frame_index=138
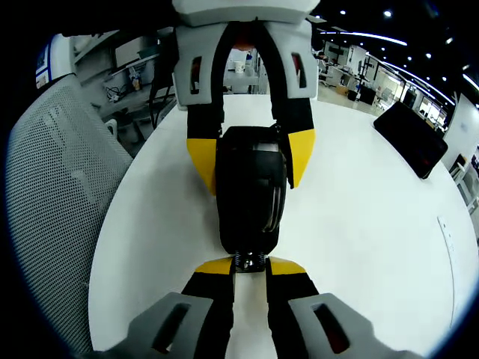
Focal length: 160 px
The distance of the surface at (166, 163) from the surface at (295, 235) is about 7.5 inches.
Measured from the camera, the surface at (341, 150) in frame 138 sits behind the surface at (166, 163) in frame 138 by 1.3 inches.
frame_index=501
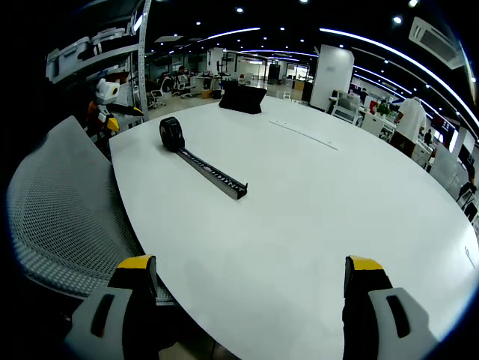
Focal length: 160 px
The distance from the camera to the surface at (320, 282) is 6.7 inches.
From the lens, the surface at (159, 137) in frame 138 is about 10.0 inches away.
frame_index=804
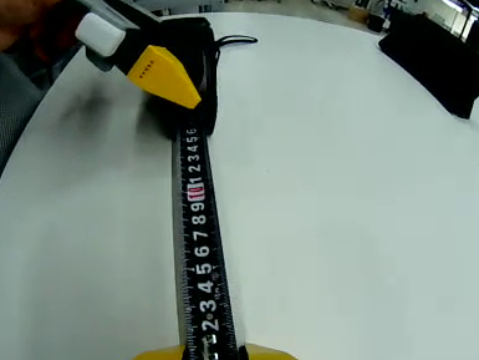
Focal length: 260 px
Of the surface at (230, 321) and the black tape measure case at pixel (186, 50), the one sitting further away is the black tape measure case at pixel (186, 50).
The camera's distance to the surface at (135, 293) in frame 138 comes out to 3.7 inches.
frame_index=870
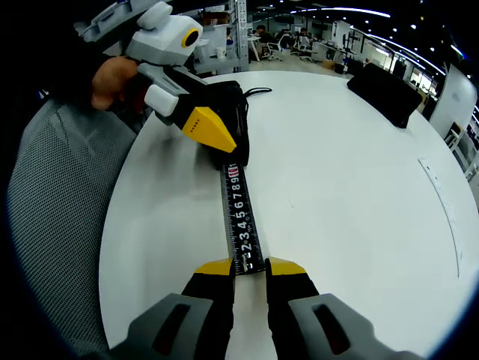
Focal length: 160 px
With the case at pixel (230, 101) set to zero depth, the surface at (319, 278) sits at -1.1 inches.
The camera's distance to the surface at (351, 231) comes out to 5.2 inches.
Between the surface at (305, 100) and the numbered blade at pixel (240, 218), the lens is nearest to the numbered blade at pixel (240, 218).
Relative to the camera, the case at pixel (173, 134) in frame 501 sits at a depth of 14.4 inches.
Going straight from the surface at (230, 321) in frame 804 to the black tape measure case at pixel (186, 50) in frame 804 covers 6.7 inches.
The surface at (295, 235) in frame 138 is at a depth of 5.6 inches.
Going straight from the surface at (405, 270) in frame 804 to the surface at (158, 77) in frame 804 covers 8.2 inches.
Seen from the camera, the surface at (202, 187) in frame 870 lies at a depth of 6.8 inches.
